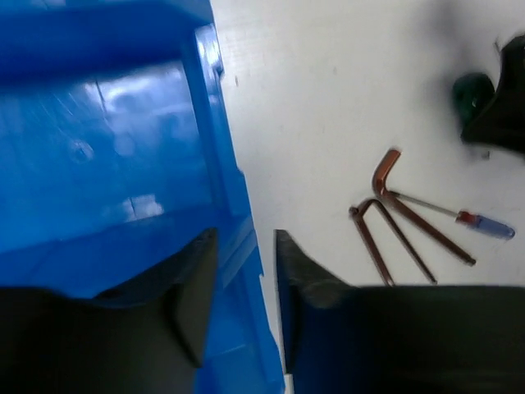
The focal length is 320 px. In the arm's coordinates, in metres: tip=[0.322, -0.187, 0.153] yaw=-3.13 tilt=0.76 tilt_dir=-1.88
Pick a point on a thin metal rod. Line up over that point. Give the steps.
Thin metal rod: pixel (398, 194)
Going straight down, the gripper lands at: (206, 193)
Offset right in the image ≈ 0.196 m
Offset up in the image ≈ -0.009 m
Image right, in the arm's axes = (cos(yaw), sin(yaw)) = (cos(-3.13), sin(-3.13)) = (-1.000, -0.012)
Image up, in the arm's axes = (-sin(yaw), cos(yaw)) = (0.012, -1.000)
Move = offset right · image right + offset up · image up = 0.196 · (-1.000, -0.012) + (-0.009) · (0.012, -1.000) = (-0.196, 0.007) m
Target = tip + move = (0.322, -0.187) + (-0.196, 0.007) = (0.126, -0.180) m
Distance to move = √((-0.196)² + 0.007²) = 0.196 m
Lined up already (within 0.02 m)? 0.196 ≥ 0.02, so no
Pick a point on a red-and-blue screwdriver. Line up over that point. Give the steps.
Red-and-blue screwdriver: pixel (480, 223)
Going straight down, the gripper lands at: (206, 193)
Offset right in the image ≈ 0.297 m
Offset up in the image ≈ -0.043 m
Image right, in the arm's axes = (cos(yaw), sin(yaw)) = (cos(-3.13), sin(-3.13)) = (-1.000, -0.012)
Image up, in the arm's axes = (-sin(yaw), cos(yaw)) = (0.012, -1.000)
Move = offset right · image right + offset up · image up = 0.297 · (-1.000, -0.012) + (-0.043) · (0.012, -1.000) = (-0.298, 0.039) m
Target = tip + move = (0.322, -0.187) + (-0.298, 0.039) = (0.024, -0.148) m
Distance to move = √((-0.298)² + 0.039²) = 0.301 m
Lined up already (within 0.02 m)? 0.301 ≥ 0.02, so no
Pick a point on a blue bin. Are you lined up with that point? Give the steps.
Blue bin: pixel (119, 168)
Going straight down, the gripper lands at: (206, 193)
Offset right in the image ≈ -0.070 m
Offset up in the image ≈ 0.022 m
Image right, in the arm's axes = (cos(yaw), sin(yaw)) = (cos(-3.13), sin(-3.13)) = (-1.000, -0.012)
Image up, in the arm's axes = (-sin(yaw), cos(yaw)) = (0.012, -1.000)
Move = offset right · image right + offset up · image up = -0.070 · (-1.000, -0.012) + 0.022 · (0.012, -1.000) = (0.070, -0.021) m
Target = tip + move = (0.322, -0.187) + (0.070, -0.021) = (0.392, -0.208) m
Distance to move = √(0.070² + (-0.021)²) = 0.073 m
Lined up (within 0.02 m)? 0.073 ≥ 0.02, so no
